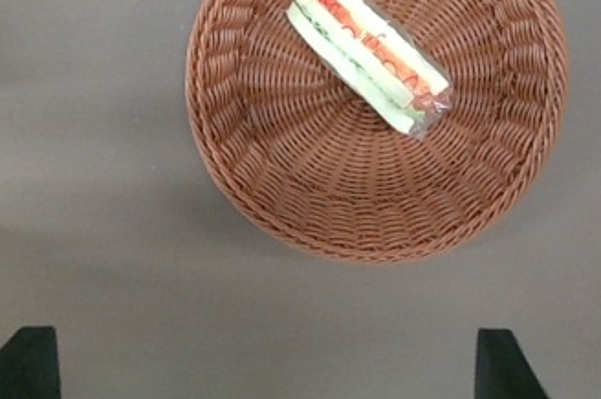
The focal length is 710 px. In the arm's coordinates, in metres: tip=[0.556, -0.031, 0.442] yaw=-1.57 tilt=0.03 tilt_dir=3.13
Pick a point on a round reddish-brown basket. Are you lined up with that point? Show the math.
Round reddish-brown basket: at (239, 140)
Spot straight below the gripper: (308, 74)
Offset right in the image: about -0.058 m
Offset up in the image: about -0.052 m
Image right, in the arm's axes = (cos(yaw), sin(yaw)) = (cos(-1.57), sin(-1.57)) = (0.001, -1.000)
Image up, in the arm's axes = (-sin(yaw), cos(yaw)) = (1.000, 0.001)
Move = offset right * image right + offset up * image up = -0.058 * (0.001, -1.000) + (-0.052) * (1.000, 0.001) = (-0.052, 0.058) m
Goal = tip + move = (0.556, -0.031) + (-0.052, 0.058) = (0.504, 0.027) m
Distance to move = sqrt((-0.052)^2 + 0.058^2) = 0.078 m
Lined up (within 0.02 m)? 0.078 >= 0.02, so no
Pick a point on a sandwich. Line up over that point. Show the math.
Sandwich: at (369, 53)
Spot straight below the gripper: (308, 74)
Offset right in the image: about 0.045 m
Offset up in the image: about 0.027 m
Image right, in the arm's axes = (cos(yaw), sin(yaw)) = (cos(-1.57), sin(-1.57)) = (0.001, -1.000)
Image up, in the arm's axes = (-sin(yaw), cos(yaw)) = (1.000, 0.001)
Move = offset right * image right + offset up * image up = 0.045 * (0.001, -1.000) + 0.027 * (1.000, 0.001) = (0.027, -0.045) m
Goal = tip + move = (0.556, -0.031) + (0.027, -0.045) = (0.583, -0.076) m
Distance to move = sqrt(0.027^2 + (-0.045)^2) = 0.052 m
Lined up to begin with (within 0.02 m)? 0.052 >= 0.02, so no
